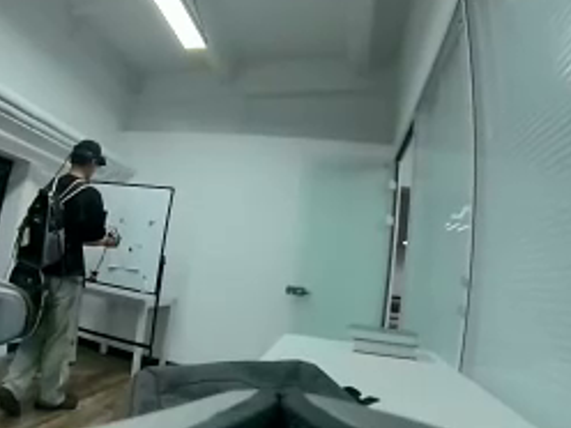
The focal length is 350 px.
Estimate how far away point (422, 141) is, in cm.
212.6
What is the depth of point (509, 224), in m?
0.850
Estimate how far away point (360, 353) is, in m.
1.181
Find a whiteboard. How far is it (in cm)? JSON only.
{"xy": [134, 208], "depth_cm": 288.7}
